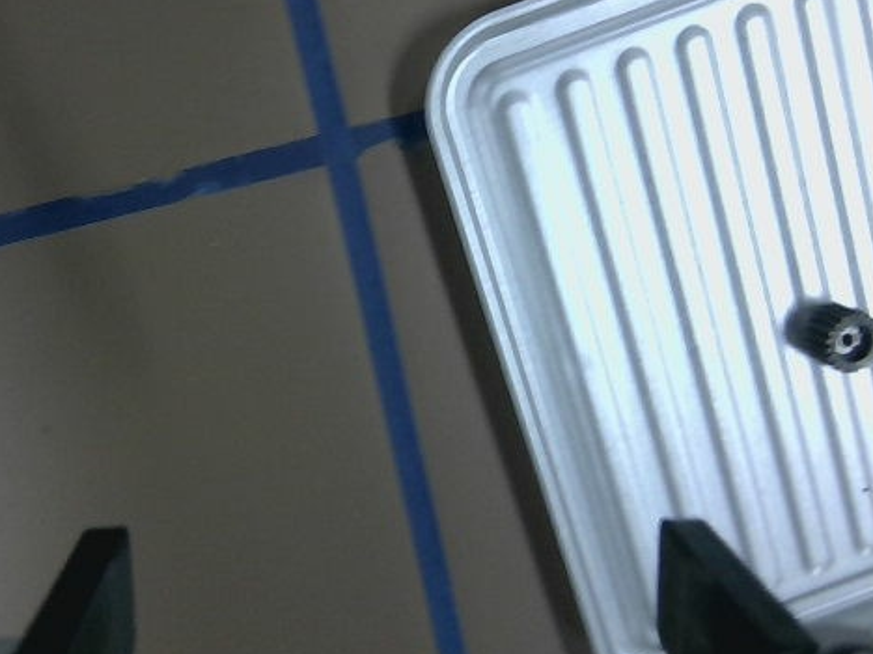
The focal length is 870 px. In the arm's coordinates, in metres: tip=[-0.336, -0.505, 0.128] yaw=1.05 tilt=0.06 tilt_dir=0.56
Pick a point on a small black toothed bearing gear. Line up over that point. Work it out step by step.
Small black toothed bearing gear: at (836, 334)
Where the gripper would land: (337, 343)
Offset right in the picture ≈ 0.170 m
Offset up in the picture ≈ -0.001 m
Picture right, in the arm's axes = (cos(yaw), sin(yaw)) = (cos(1.05), sin(1.05)) = (0.498, 0.867)
Picture up, in the arm's axes = (-sin(yaw), cos(yaw)) = (-0.867, 0.498)
Move = offset right × picture right + offset up × picture up = 0.170 × (0.498, 0.867) + (-0.001) × (-0.867, 0.498) = (0.086, 0.147) m
New position = tip + move = (-0.336, -0.505) + (0.086, 0.147) = (-0.250, -0.358) m
Distance to move = √(0.086² + 0.147²) = 0.170 m
Lined up before the move (within 0.02 m)? 0.170 ≥ 0.02, so no
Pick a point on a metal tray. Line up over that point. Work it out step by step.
Metal tray: at (676, 142)
Where the gripper would land: (337, 343)
Offset right in the picture ≈ 0.114 m
Offset up in the picture ≈ 0.065 m
Picture right, in the arm's axes = (cos(yaw), sin(yaw)) = (cos(1.05), sin(1.05)) = (0.498, 0.867)
Picture up, in the arm's axes = (-sin(yaw), cos(yaw)) = (-0.867, 0.498)
Move = offset right × picture right + offset up × picture up = 0.114 × (0.498, 0.867) + 0.065 × (-0.867, 0.498) = (0.000, 0.131) m
New position = tip + move = (-0.336, -0.505) + (0.000, 0.131) = (-0.336, -0.374) m
Distance to move = √(0.000² + 0.131²) = 0.131 m
Lined up before the move (within 0.02 m)? 0.131 ≥ 0.02, so no
